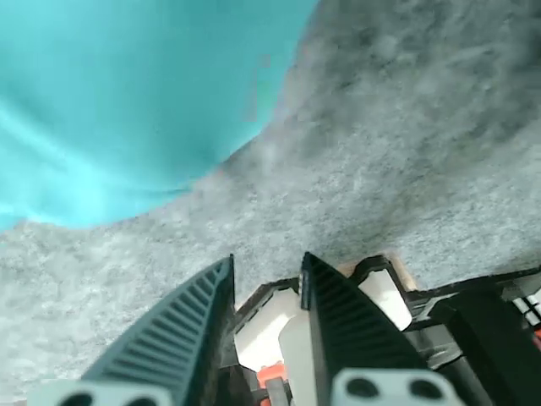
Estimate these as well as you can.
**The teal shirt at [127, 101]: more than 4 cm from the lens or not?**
yes

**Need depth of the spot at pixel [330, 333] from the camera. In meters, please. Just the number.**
0.092

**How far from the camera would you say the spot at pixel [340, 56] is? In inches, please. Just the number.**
4.6

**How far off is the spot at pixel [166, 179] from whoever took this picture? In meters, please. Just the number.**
0.109

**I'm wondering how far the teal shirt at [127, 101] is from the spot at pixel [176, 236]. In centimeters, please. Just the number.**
7.2

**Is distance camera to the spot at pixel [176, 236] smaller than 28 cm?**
yes

